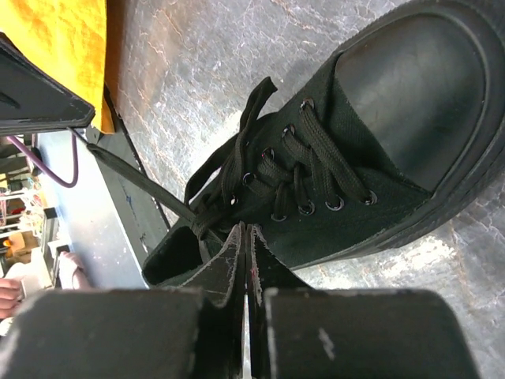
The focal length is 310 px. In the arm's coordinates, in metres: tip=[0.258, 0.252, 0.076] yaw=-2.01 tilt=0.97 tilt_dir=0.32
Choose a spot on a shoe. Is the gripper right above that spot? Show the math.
Shoe: pixel (390, 140)
Going straight down, the gripper lands at: (275, 223)
Gap right in the image ≈ 0.057 m
Gap up in the image ≈ 0.046 m
Image right, in the arm's axes = (cos(yaw), sin(yaw)) = (cos(-2.01), sin(-2.01)) = (-0.425, -0.905)
Image up, in the arm's axes = (-sin(yaw), cos(yaw)) = (0.905, -0.425)
Move = gap right · image right + gap up · image up = 0.057 · (-0.425, -0.905) + 0.046 · (0.905, -0.425) = (0.017, -0.071) m
New position = tip + move = (0.258, 0.252) + (0.017, -0.071) = (0.275, 0.181) m
Distance to move = √(0.017² + (-0.071)²) = 0.073 m
Lined up (within 0.02 m)? 0.073 ≥ 0.02, so no
